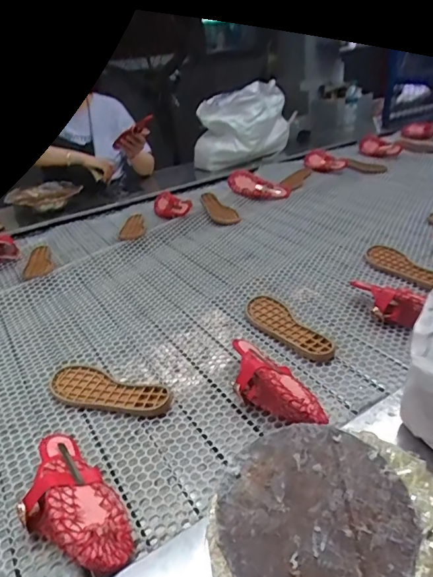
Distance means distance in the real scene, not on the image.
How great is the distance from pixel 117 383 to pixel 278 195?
824 millimetres

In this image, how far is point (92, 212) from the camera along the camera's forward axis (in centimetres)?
143.0

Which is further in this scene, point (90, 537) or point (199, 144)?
point (199, 144)

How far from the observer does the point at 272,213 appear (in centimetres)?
127.6

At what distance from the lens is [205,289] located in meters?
0.959

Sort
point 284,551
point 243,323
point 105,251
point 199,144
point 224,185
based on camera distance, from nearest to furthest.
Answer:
point 284,551
point 243,323
point 105,251
point 224,185
point 199,144

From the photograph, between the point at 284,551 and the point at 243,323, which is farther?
the point at 243,323

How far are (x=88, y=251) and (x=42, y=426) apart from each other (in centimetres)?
59.6

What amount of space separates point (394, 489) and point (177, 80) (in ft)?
5.862

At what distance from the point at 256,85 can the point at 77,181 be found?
2.142 feet

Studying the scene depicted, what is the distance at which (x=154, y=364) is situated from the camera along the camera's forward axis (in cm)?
76.8

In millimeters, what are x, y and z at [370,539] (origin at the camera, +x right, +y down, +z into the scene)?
(134, 219, 384)

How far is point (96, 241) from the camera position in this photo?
48.09 inches

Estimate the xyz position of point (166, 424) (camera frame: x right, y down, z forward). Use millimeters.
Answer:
(-73, 197, 643)

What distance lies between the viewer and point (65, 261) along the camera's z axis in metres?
1.127

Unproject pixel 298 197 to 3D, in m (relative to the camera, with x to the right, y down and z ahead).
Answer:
(0.252, -0.281, 1.356)

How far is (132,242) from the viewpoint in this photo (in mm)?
1165

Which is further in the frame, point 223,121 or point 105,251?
point 223,121

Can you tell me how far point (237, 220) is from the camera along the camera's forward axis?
1.255 metres

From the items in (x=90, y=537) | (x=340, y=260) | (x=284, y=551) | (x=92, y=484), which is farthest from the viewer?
(x=340, y=260)

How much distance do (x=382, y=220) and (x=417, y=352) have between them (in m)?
0.801

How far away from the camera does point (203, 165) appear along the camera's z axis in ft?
5.228

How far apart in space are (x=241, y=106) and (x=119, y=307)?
0.888m
